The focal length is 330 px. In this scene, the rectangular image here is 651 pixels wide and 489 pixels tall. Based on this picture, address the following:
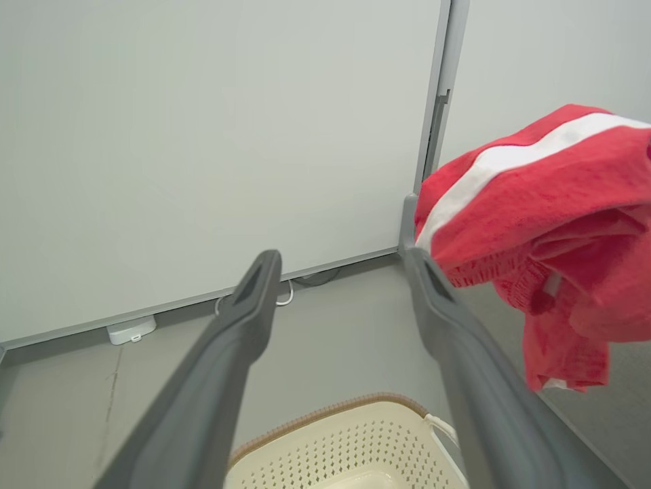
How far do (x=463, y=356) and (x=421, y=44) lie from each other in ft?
2.616

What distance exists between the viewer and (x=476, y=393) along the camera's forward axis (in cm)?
5.7

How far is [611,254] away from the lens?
0.510 ft

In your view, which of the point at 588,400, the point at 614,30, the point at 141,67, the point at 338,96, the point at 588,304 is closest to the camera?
the point at 588,304

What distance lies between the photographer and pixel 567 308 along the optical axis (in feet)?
0.637

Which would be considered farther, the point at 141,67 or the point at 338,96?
the point at 338,96

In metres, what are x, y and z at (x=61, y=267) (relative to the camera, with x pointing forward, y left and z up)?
(0.642, 0.493, -0.042)

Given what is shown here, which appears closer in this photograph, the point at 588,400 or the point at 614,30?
the point at 588,400

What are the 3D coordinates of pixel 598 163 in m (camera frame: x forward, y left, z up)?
(0.121, -0.110, 0.033)

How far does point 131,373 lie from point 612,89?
1536 mm

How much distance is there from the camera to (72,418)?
618 millimetres

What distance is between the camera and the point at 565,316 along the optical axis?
0.198 metres

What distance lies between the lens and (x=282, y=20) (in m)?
0.574

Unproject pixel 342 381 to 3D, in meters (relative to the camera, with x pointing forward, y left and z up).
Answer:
(0.676, -0.035, -0.277)

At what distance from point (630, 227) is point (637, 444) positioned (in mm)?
408

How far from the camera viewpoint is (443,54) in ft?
2.389

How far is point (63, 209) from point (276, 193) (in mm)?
379

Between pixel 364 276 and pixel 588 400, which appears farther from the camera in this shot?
pixel 364 276

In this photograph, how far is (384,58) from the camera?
0.673 meters

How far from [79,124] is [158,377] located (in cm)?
48.8

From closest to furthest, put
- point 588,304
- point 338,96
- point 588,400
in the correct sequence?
1. point 588,304
2. point 588,400
3. point 338,96

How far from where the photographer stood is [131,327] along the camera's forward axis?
2.517ft

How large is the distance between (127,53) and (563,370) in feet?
2.239
